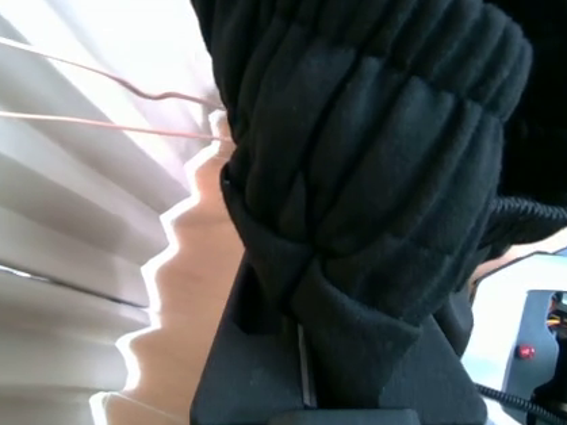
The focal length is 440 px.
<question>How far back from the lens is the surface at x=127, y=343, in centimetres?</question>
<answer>140.0</answer>
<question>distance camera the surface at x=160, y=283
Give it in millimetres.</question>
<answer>1472</answer>
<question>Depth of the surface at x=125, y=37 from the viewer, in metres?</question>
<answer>1.128</answer>
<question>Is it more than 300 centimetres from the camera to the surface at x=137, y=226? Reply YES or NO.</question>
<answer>NO</answer>
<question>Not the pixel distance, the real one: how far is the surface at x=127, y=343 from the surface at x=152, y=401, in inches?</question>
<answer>7.8</answer>
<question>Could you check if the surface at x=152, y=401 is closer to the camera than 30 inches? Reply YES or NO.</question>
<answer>NO</answer>
